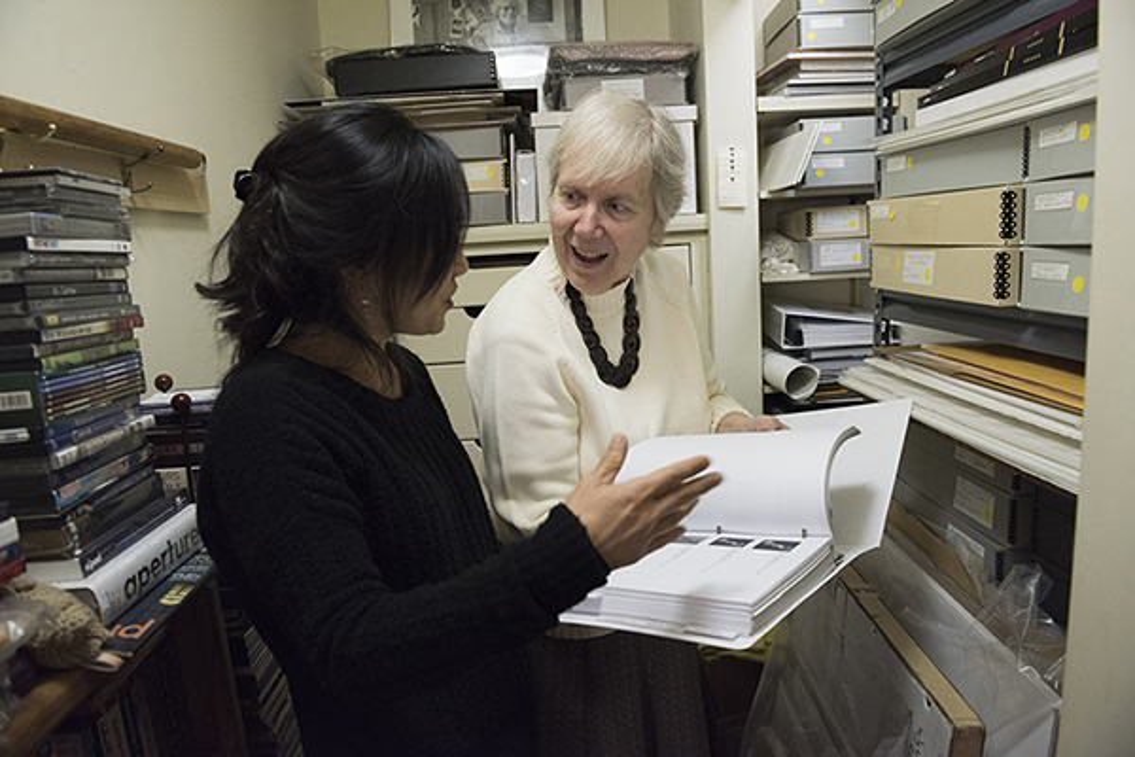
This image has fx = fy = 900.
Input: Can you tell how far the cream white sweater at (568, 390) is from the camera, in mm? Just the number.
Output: 1319
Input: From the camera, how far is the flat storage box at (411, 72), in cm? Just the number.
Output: 210
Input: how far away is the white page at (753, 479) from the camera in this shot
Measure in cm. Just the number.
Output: 114
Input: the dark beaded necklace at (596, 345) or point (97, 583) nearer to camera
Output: point (97, 583)
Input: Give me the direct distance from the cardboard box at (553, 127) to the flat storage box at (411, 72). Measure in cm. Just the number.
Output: 35
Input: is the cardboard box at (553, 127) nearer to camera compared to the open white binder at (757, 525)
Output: No.
